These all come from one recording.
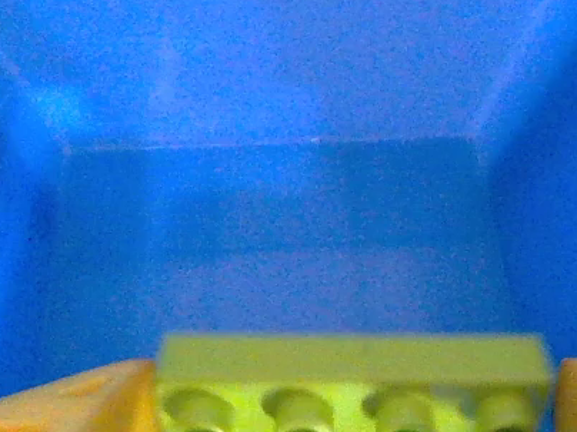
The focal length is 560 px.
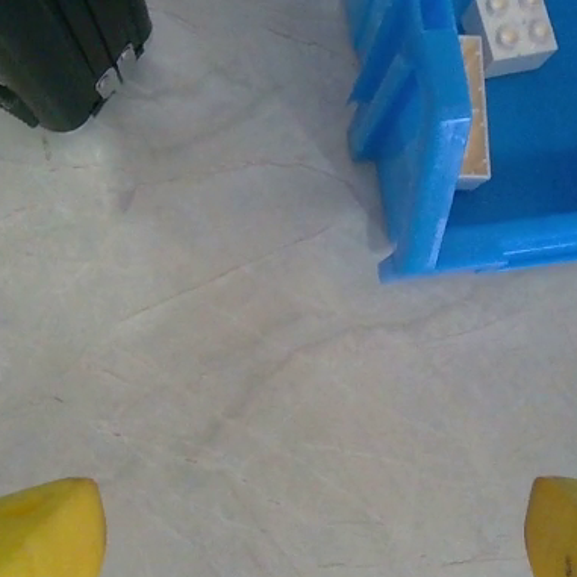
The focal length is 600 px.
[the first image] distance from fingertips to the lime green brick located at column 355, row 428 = 0.3 inches
